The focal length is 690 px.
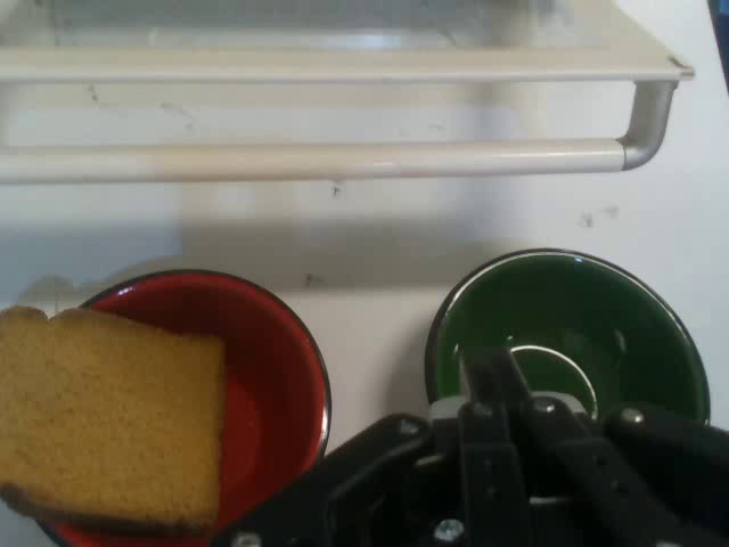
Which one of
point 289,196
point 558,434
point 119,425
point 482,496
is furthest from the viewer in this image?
point 289,196

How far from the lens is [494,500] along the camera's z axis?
3.98 inches

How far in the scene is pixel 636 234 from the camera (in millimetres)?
483

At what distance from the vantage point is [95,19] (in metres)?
0.53

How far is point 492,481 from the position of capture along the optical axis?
0.347 ft

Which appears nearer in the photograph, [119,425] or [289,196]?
[119,425]

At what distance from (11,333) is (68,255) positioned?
0.13 metres

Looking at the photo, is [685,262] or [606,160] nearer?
[606,160]

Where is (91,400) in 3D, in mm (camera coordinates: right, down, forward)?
(-127, 59, 322)

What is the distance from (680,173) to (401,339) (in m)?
0.25

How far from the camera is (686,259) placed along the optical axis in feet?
1.57

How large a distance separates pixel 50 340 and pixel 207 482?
0.10 m

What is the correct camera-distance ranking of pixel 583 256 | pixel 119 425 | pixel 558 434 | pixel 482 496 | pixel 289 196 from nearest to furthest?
pixel 482 496
pixel 558 434
pixel 119 425
pixel 583 256
pixel 289 196

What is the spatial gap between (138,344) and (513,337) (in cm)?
22.6

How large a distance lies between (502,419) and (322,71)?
0.750 ft

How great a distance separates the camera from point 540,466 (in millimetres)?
125

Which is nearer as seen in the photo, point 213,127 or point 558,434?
point 558,434

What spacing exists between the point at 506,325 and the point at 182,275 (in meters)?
0.20

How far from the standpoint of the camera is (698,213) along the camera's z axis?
1.619ft

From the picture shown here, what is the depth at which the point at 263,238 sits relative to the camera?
0.46 metres

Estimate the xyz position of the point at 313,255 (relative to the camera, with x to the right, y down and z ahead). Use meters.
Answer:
(-0.034, -0.011, 0.458)

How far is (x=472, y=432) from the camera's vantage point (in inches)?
5.02

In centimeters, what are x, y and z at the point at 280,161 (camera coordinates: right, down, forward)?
(-4.2, -5.6, 34.5)
